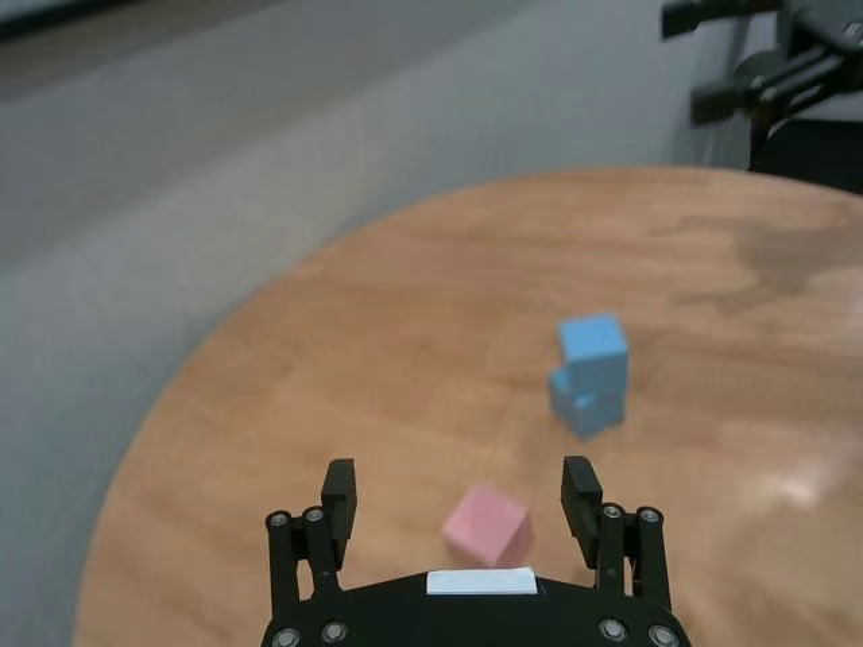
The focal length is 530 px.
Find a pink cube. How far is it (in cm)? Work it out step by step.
Pixel: (488, 523)
Edges: (453, 510), (526, 552)
Size in pixels = sqrt((526 - 453)^2 + (552 - 510)^2) = 84 px
Actual size ≈ 3.9 cm
Distance from the camera = focal length * actual size / size in pixels = 530 * 3.9 / 84 = 24.6 cm
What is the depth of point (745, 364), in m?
0.311
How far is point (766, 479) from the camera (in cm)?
25.6
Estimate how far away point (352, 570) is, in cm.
26.8
